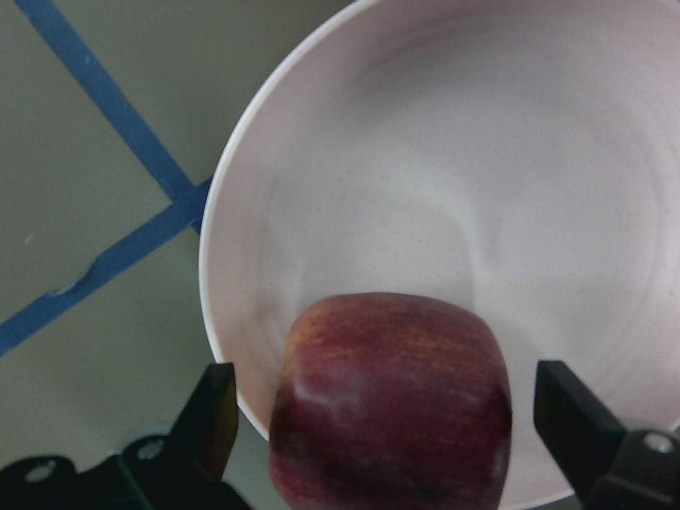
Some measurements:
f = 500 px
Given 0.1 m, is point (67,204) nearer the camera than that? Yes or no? No.
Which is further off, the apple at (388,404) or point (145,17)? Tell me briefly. Point (145,17), it's more distant.
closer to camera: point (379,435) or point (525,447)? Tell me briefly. Point (379,435) is closer to the camera.
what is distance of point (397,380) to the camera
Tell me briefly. I'd estimate 0.129 m.
